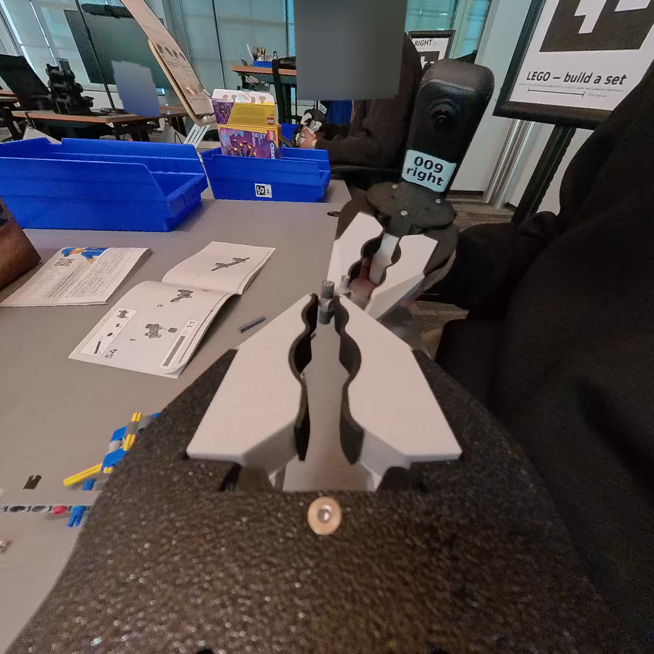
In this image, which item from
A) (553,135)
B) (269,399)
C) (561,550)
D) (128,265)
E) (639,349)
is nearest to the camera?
(561,550)

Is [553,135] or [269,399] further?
[553,135]

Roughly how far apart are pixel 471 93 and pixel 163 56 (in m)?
1.14

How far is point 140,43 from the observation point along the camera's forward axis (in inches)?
179.86

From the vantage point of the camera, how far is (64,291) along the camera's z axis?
311 mm

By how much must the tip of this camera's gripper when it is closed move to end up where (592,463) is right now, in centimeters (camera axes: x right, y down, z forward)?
(15.0, 9.1, 0.2)

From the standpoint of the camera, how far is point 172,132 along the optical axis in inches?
128.21

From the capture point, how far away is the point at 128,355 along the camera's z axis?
241mm

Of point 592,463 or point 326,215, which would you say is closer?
point 592,463

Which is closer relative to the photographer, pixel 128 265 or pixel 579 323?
pixel 579 323

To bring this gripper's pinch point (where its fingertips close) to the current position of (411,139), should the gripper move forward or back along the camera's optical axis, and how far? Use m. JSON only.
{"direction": "forward", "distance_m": 0.057}

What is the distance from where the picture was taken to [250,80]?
237.9 cm

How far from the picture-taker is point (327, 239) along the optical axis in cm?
46.8

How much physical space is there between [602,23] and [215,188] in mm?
741

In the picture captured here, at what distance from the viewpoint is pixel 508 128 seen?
10.267 ft

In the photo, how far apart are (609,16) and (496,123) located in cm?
369.8

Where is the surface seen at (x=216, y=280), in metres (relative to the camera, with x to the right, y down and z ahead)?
(-0.137, -0.057, 0.338)

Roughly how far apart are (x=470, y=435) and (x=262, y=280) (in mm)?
323

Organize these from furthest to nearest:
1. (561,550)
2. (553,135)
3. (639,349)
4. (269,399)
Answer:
(553,135), (639,349), (269,399), (561,550)

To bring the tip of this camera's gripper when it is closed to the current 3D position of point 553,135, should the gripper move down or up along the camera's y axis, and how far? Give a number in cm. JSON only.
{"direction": "up", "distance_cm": 32.3}

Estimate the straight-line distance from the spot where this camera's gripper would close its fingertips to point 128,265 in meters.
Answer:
0.33

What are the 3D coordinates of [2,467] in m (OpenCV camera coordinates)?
(-0.201, 0.087, 0.170)

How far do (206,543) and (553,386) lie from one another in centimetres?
21.8

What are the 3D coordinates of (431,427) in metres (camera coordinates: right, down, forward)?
(0.027, 0.026, 0.070)

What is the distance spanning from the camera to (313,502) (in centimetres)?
5.2

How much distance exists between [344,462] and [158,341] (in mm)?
195

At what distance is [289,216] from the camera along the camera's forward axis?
1.804ft
